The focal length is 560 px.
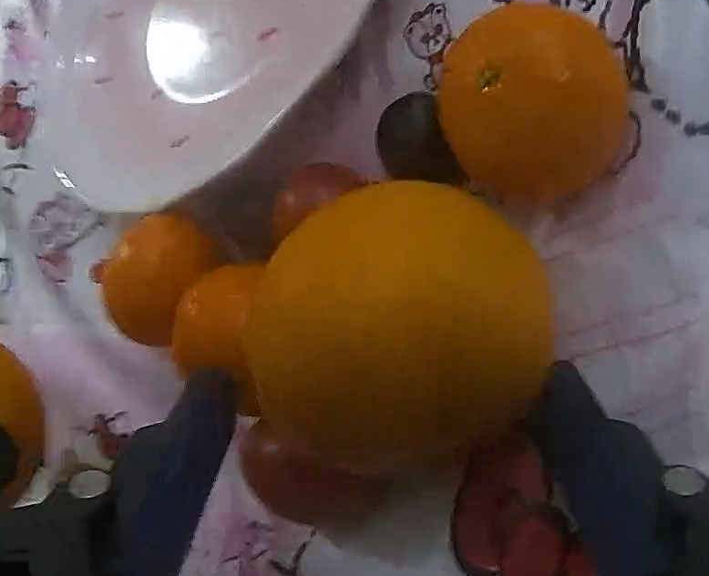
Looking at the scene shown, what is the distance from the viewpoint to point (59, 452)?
0.220 m

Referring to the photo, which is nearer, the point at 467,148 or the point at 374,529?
the point at 467,148

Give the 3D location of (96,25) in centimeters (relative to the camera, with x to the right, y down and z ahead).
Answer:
(-12.7, -12.3, 23.0)

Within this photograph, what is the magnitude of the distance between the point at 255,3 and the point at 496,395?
167 mm

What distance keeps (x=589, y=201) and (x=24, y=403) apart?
0.152 meters

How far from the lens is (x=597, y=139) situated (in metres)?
0.101

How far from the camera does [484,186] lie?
0.387 ft

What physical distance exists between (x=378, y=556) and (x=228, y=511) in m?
0.059

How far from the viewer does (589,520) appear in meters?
0.077

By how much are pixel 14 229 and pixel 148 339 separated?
0.458 ft

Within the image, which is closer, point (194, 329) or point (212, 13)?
point (194, 329)

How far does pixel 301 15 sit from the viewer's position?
0.175m

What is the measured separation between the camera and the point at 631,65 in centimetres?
10.5

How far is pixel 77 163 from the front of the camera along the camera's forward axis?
0.661 feet

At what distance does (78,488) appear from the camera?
0.079m

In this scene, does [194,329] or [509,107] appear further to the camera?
[194,329]

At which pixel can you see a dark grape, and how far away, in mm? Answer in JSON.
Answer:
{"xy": [408, 137], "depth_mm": 138}

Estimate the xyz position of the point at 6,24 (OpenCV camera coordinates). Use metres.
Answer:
(-0.223, -0.158, 0.277)
